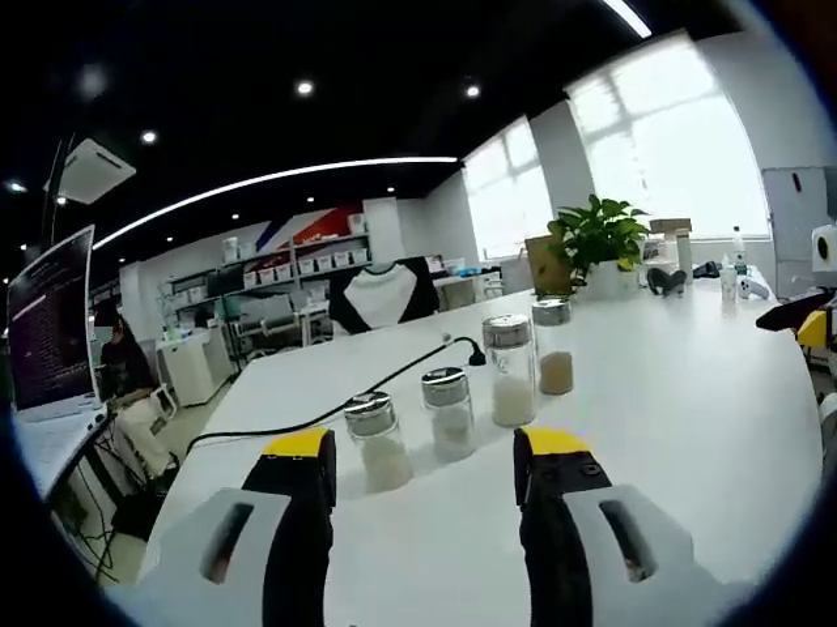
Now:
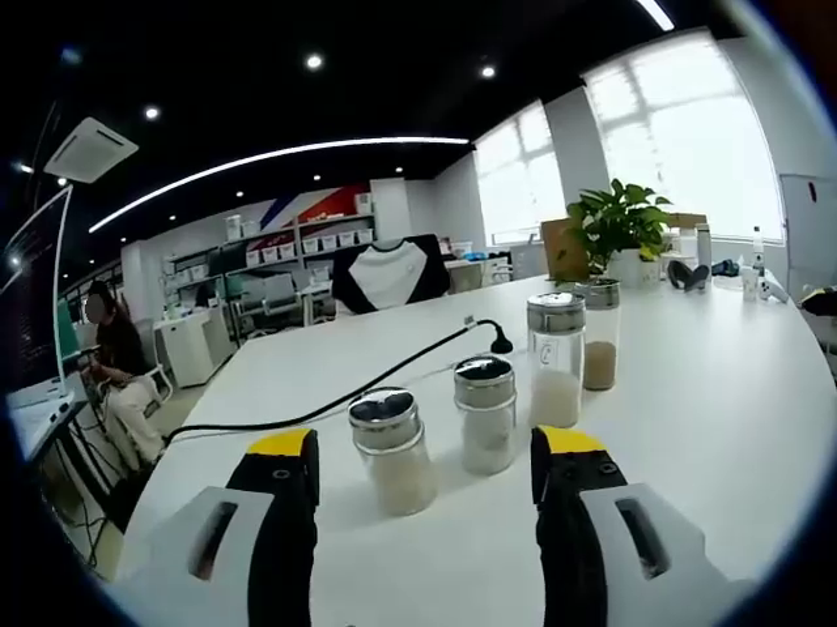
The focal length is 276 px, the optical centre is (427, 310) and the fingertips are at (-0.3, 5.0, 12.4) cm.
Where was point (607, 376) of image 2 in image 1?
[564, 382]
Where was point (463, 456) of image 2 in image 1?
[433, 447]
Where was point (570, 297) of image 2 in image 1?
[522, 316]
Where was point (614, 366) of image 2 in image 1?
[571, 372]
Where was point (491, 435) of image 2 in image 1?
[451, 429]
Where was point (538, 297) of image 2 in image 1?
[495, 318]
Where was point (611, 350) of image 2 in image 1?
[568, 359]
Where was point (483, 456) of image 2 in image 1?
[446, 446]
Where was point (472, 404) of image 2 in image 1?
[436, 404]
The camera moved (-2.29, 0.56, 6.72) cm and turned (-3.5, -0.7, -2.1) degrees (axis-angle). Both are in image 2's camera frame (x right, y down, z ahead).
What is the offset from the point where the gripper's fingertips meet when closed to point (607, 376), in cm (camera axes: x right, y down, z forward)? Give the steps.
Match in image 1: (564, 382)
Lens distortion: too large to triangulate
Estimated depth ≈ 26.4 cm
Right of the camera ≈ 21.0 cm
Down from the camera ≈ 7.7 cm
From the fingertips = (right, down, depth) − fingertips = (21.0, 7.7, 26.4) − (-0.3, 5.0, 12.4) = (21.3, 2.7, 14.0) cm
Is that point where the fingertips would close? no
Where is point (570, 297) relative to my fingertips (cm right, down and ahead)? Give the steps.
Match in image 1: (522, 316)
Lens distortion: too large to triangulate
Estimated depth ≈ 22.6 cm
Right of the camera ≈ 13.0 cm
Down from the camera ≈ -1.2 cm
From the fingertips = (right, down, depth) − fingertips = (13.0, -1.2, 22.6) − (-0.3, 5.0, 12.4) = (13.3, -6.2, 10.2) cm
Is that point where the fingertips would close? no
